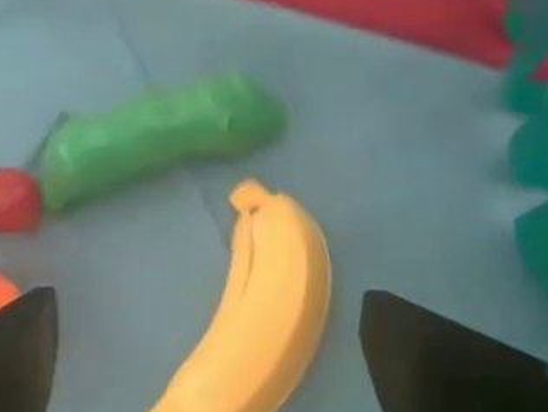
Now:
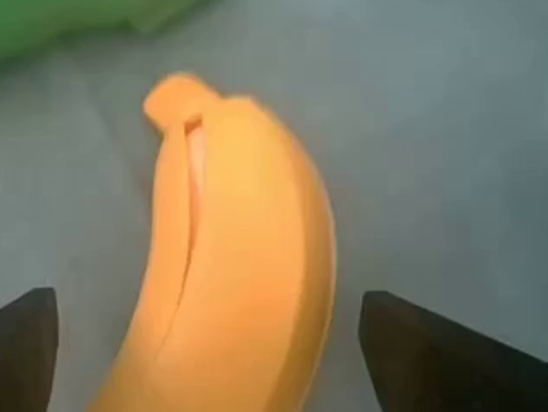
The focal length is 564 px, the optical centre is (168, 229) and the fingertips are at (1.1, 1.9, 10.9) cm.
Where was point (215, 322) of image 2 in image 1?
[261, 309]
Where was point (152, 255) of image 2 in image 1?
[229, 278]
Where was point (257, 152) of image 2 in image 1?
[289, 224]
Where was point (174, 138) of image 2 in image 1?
[244, 216]
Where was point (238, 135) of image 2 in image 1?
[279, 215]
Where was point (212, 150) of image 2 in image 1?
[264, 223]
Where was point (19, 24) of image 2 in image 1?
[167, 156]
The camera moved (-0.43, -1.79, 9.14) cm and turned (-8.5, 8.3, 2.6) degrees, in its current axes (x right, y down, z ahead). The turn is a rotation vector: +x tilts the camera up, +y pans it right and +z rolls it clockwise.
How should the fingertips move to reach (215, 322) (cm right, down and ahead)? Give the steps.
Match in image 1: (261, 309)
Lens distortion: small
With the camera's turn undone = (261, 309) rotated by (8.5, -8.3, -2.6) degrees = (179, 222)
Shift in y = 222 - 322 = -100 px
Pixels from centre = 222 - 229 = -7 px
Depth = (focal length × move down - pixels from centre × move ahead) / shift = (564 × (-1.79) - (-7) × 9.14) / (-100) = (-1009.56 - (-63.98)) / (-100) = -945.58 / (-100) = 9.5 cm
Right of the camera = (x - centre x) × depth / focal length = (215 - 168) × 9.5 / 564 = 0.8 cm
Down from the camera = (y - centre y) × depth / focal length = (322 - 229) × 9.5 / 564 = 1.6 cm
Offset = (right, down, depth) - fingertips = (0.8, 1.6, 9.5) - (1.1, 1.9, 10.9) = (-0.3, -0.3, -1.4) cm
Between the fingers? yes
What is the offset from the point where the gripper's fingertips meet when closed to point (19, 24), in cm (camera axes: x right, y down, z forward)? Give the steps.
Match in image 1: (167, 156)
Lens distortion: small
With the camera's turn undone = (167, 156) rotated by (8.5, -8.3, -2.6) degrees = (78, 69)
Shift in x = 78 - 19 = 59 px
Pixels from centre = 78 - 168 = -90 px
Depth = (focal length × move right - pixels from centre × move ahead) / shift = (564 × (-0.43) - (-90) × 9.14) / 59 = (-242.52 - (-822.6)) / 59 = 580.08 / 59 = 9.8 cm
Right of the camera = (x - centre x) × depth / focal length = (19 - 168) × 9.8 / 564 = -2.6 cm
Down from the camera = (y - centre y) × depth / focal length = (24 - 229) × 9.8 / 564 = -3.6 cm
Offset = (right, down, depth) - fingertips = (-2.6, -3.6, 9.8) - (1.1, 1.9, 10.9) = (-3.7, -5.5, -1.1) cm
Between the fingers? no
